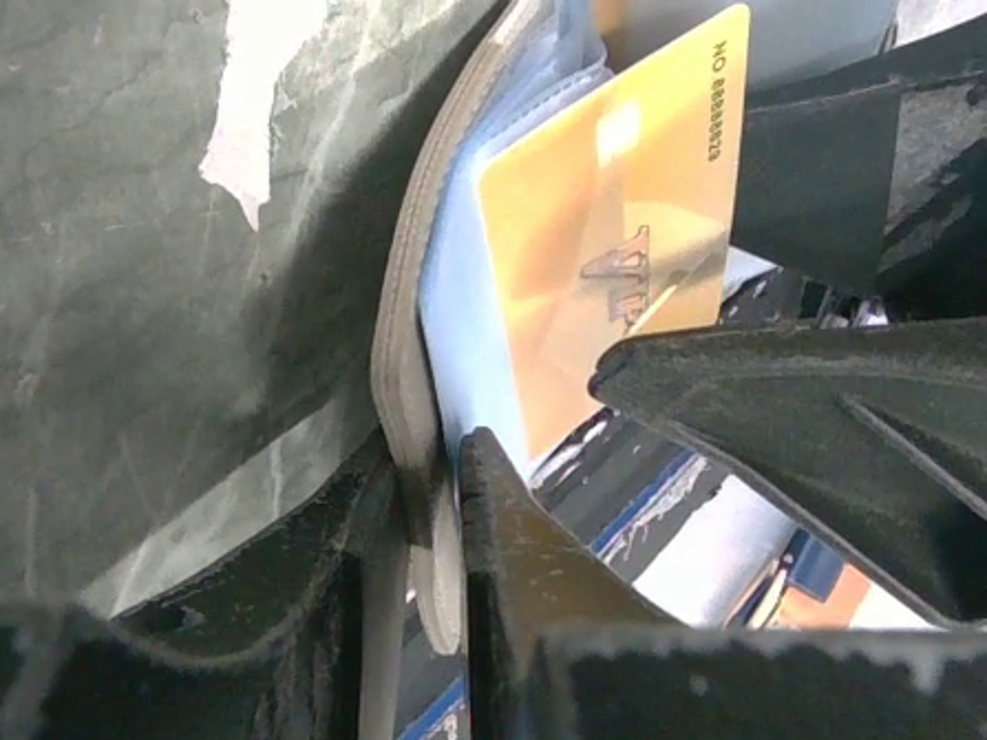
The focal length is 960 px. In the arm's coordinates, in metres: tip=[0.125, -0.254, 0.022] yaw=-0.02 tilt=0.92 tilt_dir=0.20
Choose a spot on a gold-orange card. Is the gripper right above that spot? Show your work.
Gold-orange card: pixel (608, 193)
Where the gripper would land: (344, 384)
Error right in the image ≈ 0.043 m
Error up in the image ≈ 0.025 m
Image right, in the arm's axes = (cos(yaw), sin(yaw)) = (cos(-0.02), sin(-0.02)) = (1.000, -0.020)
Image up, in the arm's axes = (-sin(yaw), cos(yaw)) = (0.020, 1.000)
Move = error right × image right + error up × image up = 0.043 × (1.000, -0.020) + 0.025 × (0.020, 1.000) = (0.043, 0.024) m
Goal = tip + move = (0.125, -0.254) + (0.043, 0.024) = (0.168, -0.230) m
Length of the move = √(0.043² + 0.024²) = 0.049 m
Lined up (within 0.02 m)? 0.049 ≥ 0.02, so no
